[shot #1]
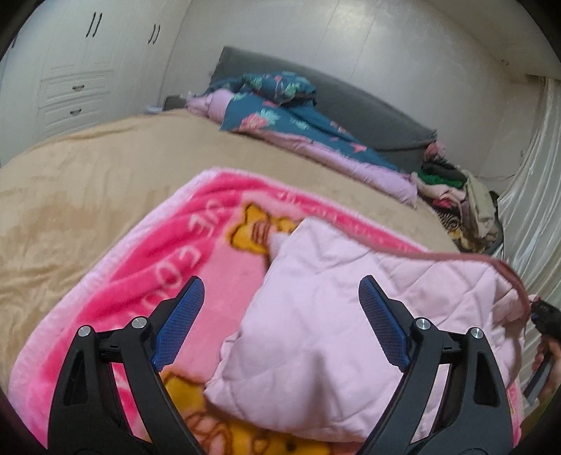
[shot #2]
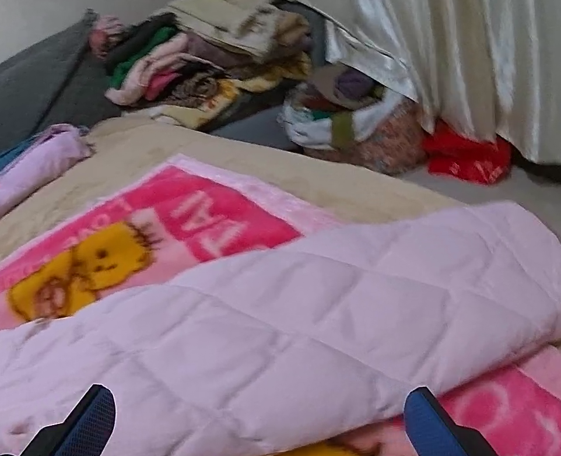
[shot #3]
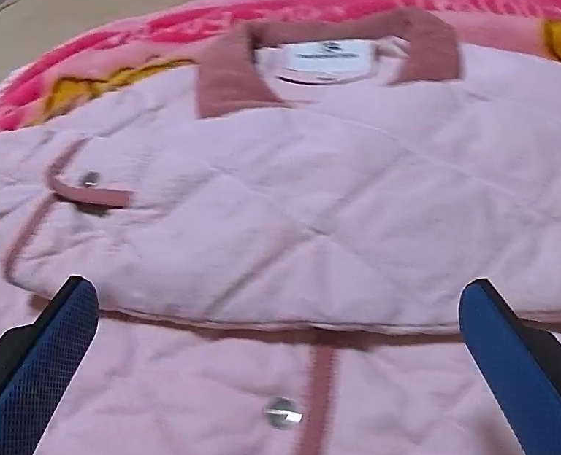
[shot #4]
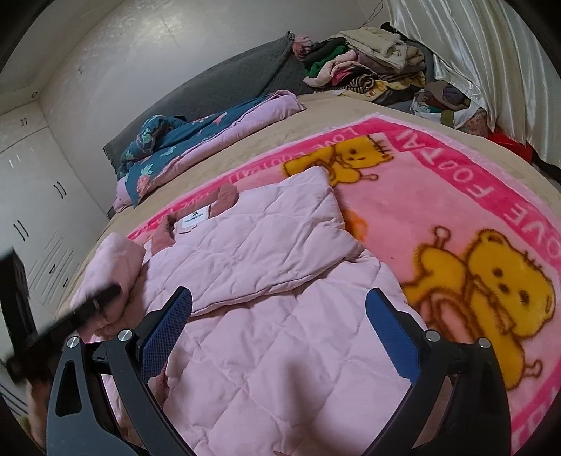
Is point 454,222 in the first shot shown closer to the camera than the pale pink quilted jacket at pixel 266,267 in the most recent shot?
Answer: no
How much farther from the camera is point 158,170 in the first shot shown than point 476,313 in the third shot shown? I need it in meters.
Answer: 0.394 m
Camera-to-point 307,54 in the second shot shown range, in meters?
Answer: 1.542 m
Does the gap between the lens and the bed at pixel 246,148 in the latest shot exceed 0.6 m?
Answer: yes
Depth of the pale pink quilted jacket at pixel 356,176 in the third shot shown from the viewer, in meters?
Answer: 0.224 m
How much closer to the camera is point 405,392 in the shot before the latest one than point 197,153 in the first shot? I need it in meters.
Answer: 0.509 m
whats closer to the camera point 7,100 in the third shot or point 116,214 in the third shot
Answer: point 116,214 in the third shot
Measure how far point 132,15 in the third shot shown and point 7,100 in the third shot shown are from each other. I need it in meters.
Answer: 0.317 m
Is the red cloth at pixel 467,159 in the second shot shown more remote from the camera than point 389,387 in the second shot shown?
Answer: yes
